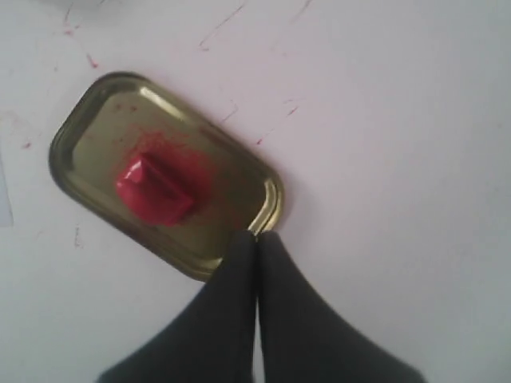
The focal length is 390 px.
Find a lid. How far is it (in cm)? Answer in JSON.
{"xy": [97, 136], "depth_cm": 24.1}
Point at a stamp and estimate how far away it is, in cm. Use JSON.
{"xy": [156, 190], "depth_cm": 23.0}
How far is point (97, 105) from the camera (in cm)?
23.9
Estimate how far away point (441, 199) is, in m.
0.251
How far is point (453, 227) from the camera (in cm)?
25.2
